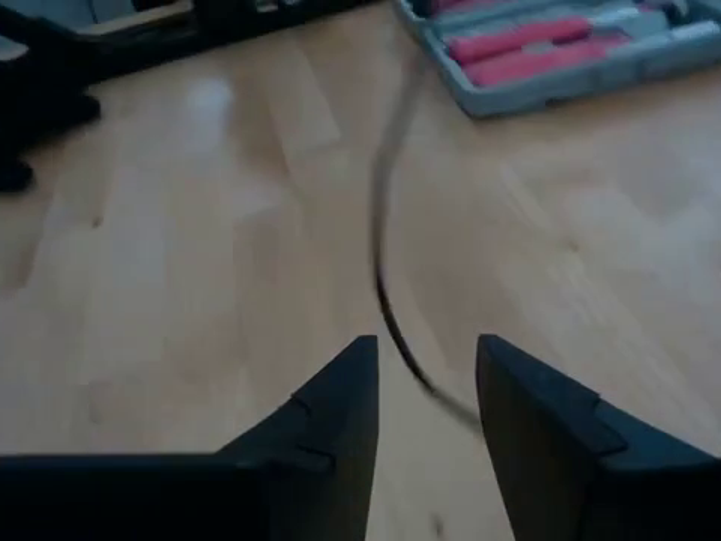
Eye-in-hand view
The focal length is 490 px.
> Keeping the tool case at (524, 53) fixed, does the gripper need to slide rightward to come in line with it? Answer yes or no.
yes
> In the wrist camera image, does the tool case at (524, 53) need to be moved right or left to be at the grey tool tray at (672, 57)?
right
> Would the gripper's fingertips be short of the tool case at (524, 53) after a 20 inches push forward? Answer yes or no.
no
> Would the fingertips overshoot the grey tool tray at (672, 57) if the gripper advanced 15 inches? Answer yes or no.
yes
